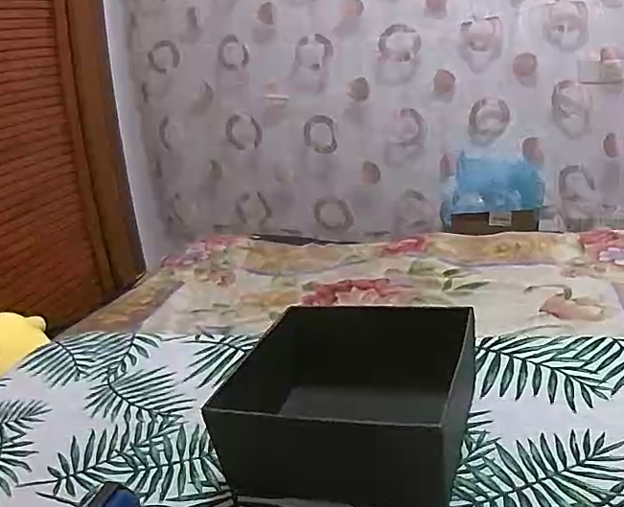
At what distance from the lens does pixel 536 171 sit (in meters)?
2.064

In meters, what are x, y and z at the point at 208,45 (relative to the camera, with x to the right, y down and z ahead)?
(-0.427, -0.837, 2.254)

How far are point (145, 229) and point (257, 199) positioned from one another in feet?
1.898

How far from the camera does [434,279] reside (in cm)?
133.1

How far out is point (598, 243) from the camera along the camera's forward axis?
1375 millimetres

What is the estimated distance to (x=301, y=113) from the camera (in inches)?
88.41

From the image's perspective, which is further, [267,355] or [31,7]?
[31,7]

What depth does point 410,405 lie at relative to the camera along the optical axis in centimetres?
36.8

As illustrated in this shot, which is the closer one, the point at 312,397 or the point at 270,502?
the point at 270,502

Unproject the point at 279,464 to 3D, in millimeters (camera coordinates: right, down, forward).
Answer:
(-18, 108, 292)

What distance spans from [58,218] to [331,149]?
117.0 centimetres

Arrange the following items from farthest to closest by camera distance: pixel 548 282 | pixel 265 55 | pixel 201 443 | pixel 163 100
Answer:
pixel 163 100 > pixel 265 55 > pixel 548 282 > pixel 201 443

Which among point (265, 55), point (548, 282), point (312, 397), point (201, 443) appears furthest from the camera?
point (265, 55)

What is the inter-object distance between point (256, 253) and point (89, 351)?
1.090 metres

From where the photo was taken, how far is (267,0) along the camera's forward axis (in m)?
2.139

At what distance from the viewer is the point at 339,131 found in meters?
2.227

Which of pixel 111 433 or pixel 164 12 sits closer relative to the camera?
pixel 111 433

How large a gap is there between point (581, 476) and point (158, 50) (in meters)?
2.398

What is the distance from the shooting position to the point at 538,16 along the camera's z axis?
1.905 m

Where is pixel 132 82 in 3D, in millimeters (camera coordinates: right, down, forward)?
(-777, -741, 2394)

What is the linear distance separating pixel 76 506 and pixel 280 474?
0.136 m

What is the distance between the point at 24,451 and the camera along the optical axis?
383 mm

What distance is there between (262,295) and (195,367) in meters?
0.937
